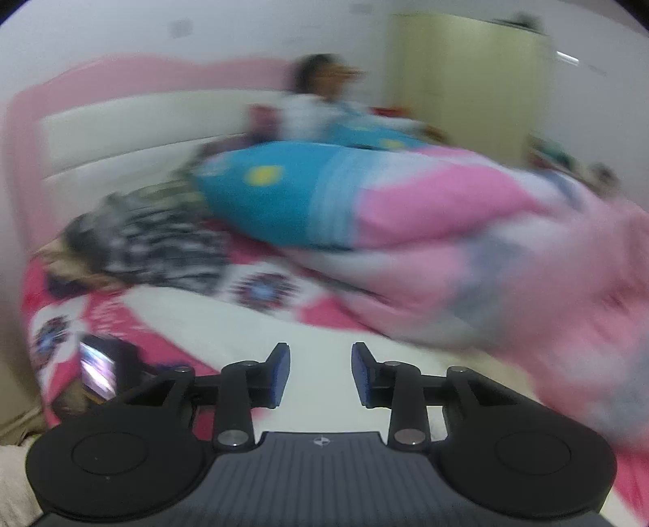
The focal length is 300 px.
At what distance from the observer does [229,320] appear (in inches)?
20.06

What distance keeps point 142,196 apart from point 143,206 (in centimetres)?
18.8

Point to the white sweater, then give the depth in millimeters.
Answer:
[325, 337], 483 millimeters

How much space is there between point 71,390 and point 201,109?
38.61 inches

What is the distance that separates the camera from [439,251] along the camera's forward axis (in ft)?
1.62

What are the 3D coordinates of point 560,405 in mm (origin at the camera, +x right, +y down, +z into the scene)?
(372, 197, 332)

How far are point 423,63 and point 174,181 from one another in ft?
5.87

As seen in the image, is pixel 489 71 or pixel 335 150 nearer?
pixel 335 150

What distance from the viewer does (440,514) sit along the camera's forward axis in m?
0.04

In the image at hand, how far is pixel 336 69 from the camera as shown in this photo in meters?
1.01

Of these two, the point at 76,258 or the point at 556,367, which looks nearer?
the point at 556,367

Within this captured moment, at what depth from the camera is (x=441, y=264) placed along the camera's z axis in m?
0.47

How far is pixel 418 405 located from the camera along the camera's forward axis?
72 mm

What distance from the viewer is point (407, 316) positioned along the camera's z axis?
0.47m

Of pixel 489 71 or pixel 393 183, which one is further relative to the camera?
pixel 489 71

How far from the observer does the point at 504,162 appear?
1.59 meters

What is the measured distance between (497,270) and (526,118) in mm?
1732

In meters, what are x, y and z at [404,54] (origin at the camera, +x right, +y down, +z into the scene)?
(0.575, -1.565, 1.642)
